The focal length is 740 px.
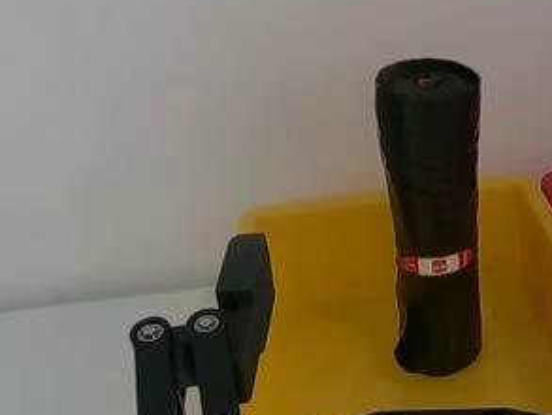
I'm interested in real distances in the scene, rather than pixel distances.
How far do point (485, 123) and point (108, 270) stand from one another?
25.5cm

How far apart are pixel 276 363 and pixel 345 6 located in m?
0.202

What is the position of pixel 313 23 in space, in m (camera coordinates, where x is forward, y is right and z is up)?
(0.414, 0.021, 0.103)

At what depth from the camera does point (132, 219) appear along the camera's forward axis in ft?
1.569

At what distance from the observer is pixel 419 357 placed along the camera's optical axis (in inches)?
14.77

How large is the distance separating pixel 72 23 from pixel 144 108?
59 mm

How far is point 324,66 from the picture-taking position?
1.399 ft

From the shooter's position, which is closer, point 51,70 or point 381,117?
point 381,117

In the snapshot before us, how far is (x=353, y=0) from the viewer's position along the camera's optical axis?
1.341 feet

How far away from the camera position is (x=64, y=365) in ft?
1.491

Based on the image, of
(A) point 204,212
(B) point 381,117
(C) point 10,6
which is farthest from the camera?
(A) point 204,212

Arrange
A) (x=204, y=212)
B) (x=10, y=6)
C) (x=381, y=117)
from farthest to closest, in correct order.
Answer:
(x=204, y=212), (x=10, y=6), (x=381, y=117)

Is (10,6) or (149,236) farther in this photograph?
(149,236)

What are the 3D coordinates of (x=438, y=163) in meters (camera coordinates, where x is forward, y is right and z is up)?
(0.318, 0.071, 0.019)

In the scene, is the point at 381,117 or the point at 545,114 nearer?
the point at 381,117

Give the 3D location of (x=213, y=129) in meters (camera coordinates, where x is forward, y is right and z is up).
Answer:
(0.445, -0.035, 0.046)

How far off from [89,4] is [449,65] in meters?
0.195

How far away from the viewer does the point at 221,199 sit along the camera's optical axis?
1.543ft

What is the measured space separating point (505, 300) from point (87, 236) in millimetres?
258

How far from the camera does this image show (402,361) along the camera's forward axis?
38.9 cm

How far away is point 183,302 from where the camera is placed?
491 millimetres

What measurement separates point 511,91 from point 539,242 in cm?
9.9

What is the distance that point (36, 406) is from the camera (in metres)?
0.428
